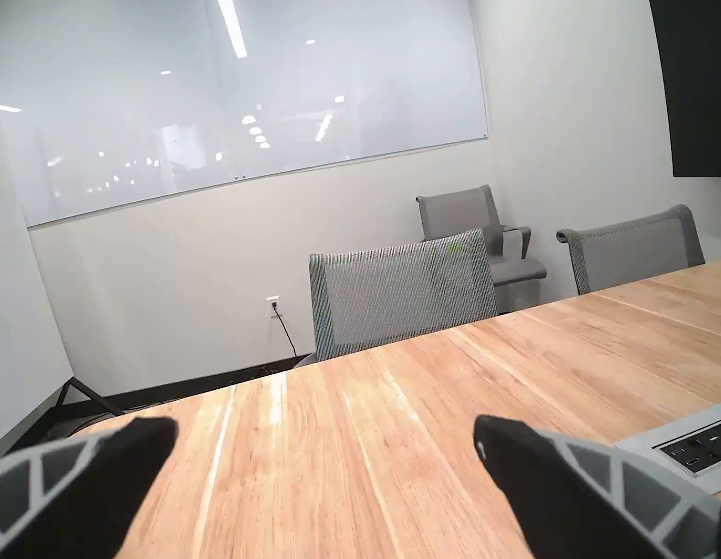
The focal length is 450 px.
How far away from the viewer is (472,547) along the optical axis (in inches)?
14.66

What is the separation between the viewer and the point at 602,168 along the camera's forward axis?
182.0cm

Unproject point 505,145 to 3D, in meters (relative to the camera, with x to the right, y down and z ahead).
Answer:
(0.823, -0.759, 2.533)

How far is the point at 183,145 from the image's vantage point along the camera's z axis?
7.917 ft

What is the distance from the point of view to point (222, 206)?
249.8 cm

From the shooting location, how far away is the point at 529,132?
228.2 cm

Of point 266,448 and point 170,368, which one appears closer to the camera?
point 266,448

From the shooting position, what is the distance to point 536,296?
250.4cm

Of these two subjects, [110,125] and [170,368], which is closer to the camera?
[110,125]

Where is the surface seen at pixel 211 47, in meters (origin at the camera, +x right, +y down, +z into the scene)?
(-0.809, -1.296, 2.361)

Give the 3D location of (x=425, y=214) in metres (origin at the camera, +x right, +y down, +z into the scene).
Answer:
(0.373, -0.368, 2.531)

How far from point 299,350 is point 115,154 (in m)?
1.562

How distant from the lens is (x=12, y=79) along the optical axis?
2.185 m

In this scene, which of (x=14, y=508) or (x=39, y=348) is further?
(x=39, y=348)

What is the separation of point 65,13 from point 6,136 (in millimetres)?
778

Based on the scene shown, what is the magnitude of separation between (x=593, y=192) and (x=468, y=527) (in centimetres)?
185.4

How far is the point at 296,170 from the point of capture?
8.320ft

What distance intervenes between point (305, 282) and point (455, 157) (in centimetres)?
115.8

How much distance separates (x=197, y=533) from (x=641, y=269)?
1.164 metres

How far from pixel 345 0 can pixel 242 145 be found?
1.006 m

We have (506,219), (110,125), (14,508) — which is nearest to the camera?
(14,508)

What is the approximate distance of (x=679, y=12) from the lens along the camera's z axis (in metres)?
1.115

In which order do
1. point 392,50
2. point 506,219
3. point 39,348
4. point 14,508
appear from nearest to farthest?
1. point 14,508
2. point 39,348
3. point 392,50
4. point 506,219
